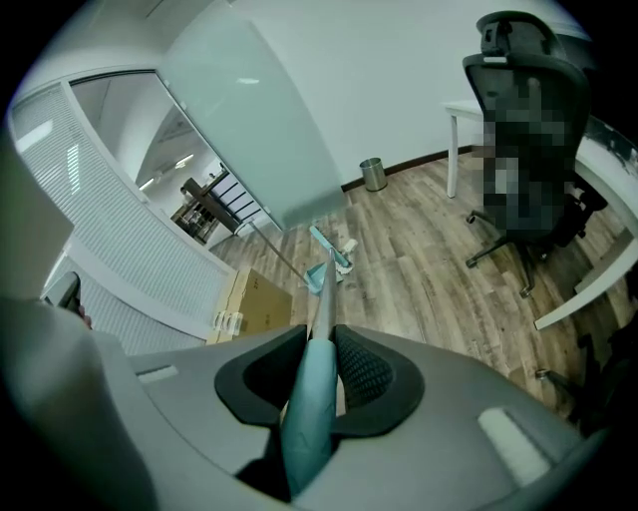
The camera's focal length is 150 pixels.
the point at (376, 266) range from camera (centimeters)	99.5
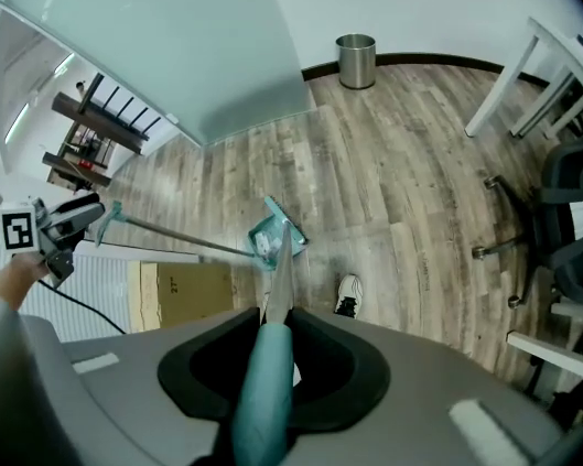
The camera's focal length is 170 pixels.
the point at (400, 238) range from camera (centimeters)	67.6
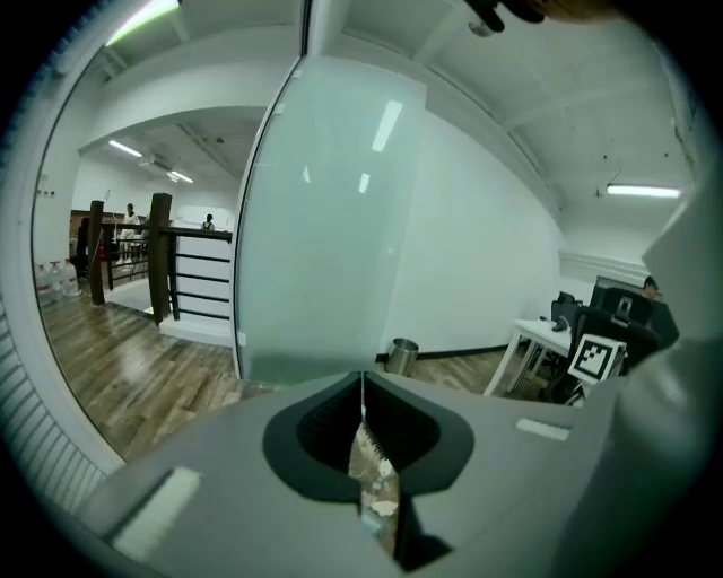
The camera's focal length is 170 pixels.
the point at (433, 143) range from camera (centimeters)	118.7
